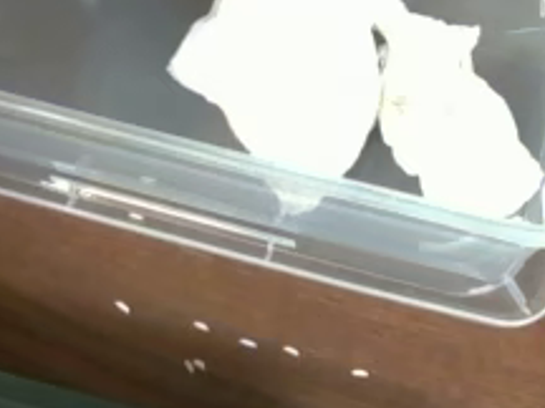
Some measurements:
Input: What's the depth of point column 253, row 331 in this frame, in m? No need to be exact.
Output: around 0.33 meters
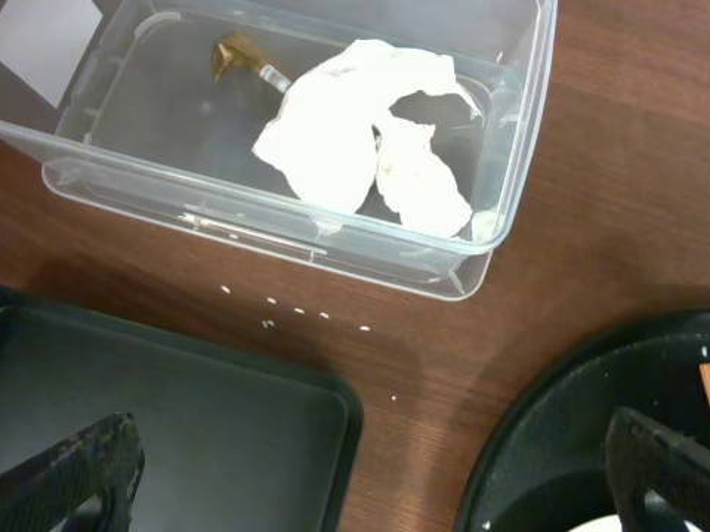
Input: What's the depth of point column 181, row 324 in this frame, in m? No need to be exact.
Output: around 0.33 meters
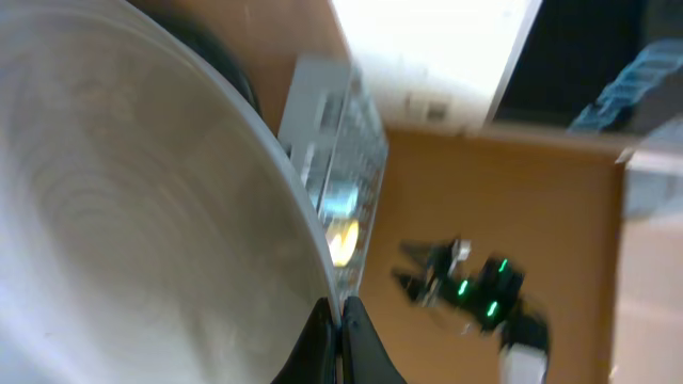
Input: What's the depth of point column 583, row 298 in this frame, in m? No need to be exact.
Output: around 0.97 meters
